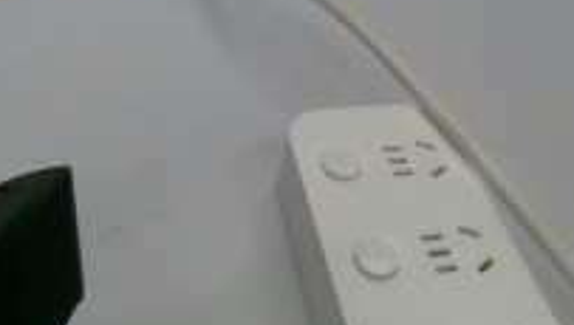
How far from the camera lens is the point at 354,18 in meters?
0.279

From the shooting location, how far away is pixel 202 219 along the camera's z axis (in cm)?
23.9

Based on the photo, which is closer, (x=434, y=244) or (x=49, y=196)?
(x=49, y=196)

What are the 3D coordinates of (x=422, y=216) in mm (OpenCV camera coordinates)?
(47, 19, 214)

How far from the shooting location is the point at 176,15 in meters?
0.330

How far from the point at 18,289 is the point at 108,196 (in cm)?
16.6

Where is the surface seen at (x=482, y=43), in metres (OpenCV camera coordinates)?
(0.109, -0.066, 0.345)

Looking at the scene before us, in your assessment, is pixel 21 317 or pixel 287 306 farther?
pixel 287 306

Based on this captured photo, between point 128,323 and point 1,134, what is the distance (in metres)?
0.108

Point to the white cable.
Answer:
[482,165]

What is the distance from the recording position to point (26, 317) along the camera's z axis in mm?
81

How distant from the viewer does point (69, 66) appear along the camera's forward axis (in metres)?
0.292

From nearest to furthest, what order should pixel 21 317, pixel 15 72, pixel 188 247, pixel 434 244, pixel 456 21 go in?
1. pixel 21 317
2. pixel 434 244
3. pixel 188 247
4. pixel 15 72
5. pixel 456 21

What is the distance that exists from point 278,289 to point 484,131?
0.136 metres

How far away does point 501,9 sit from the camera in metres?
0.373

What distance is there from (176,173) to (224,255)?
0.147ft

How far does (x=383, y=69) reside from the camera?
31.8 cm

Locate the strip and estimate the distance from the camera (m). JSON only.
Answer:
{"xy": [434, 300], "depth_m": 0.191}

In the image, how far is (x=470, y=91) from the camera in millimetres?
315
